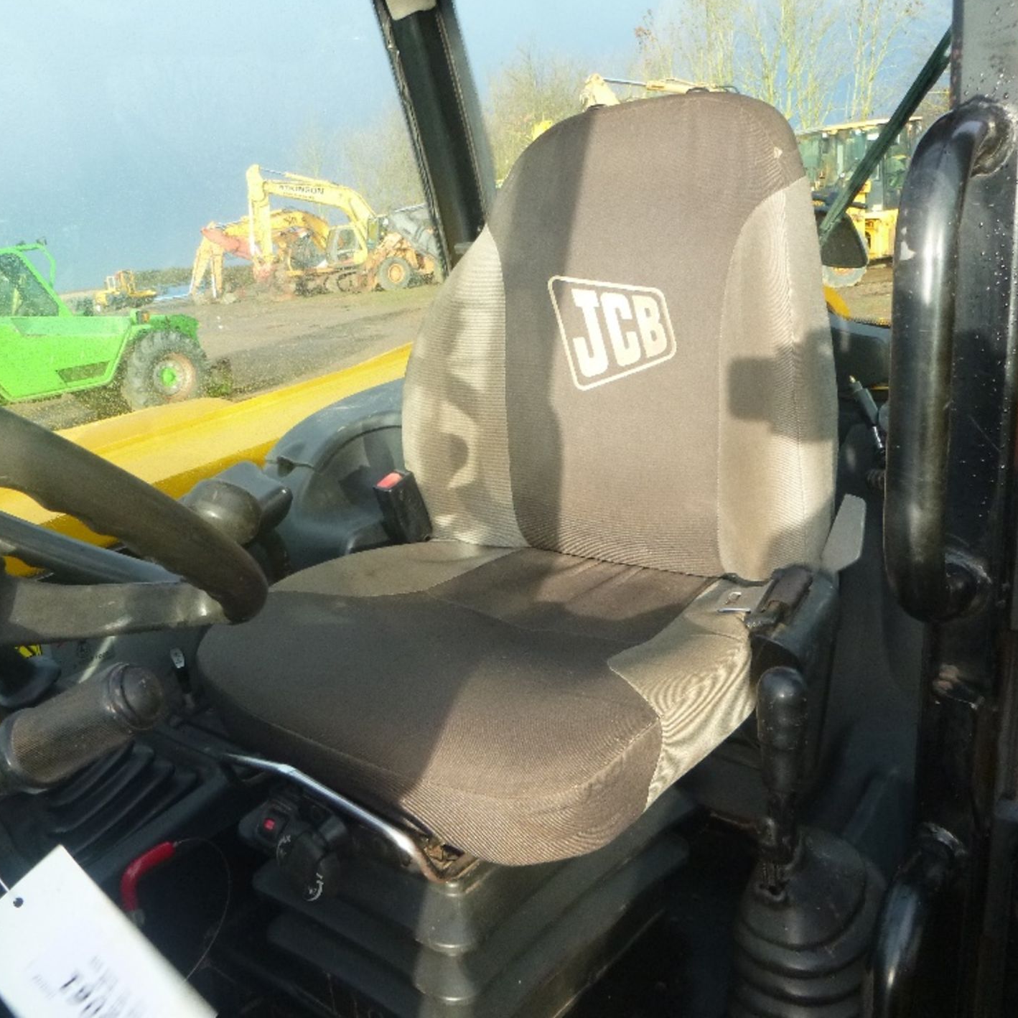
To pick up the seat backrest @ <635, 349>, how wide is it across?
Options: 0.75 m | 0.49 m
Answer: 0.49 m
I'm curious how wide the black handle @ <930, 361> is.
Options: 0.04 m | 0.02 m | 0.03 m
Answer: 0.04 m
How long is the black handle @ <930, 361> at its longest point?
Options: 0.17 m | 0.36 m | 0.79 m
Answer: 0.36 m
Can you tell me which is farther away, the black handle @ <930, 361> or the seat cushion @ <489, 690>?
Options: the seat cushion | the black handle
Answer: the seat cushion
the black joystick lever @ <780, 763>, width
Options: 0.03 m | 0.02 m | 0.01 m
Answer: 0.03 m
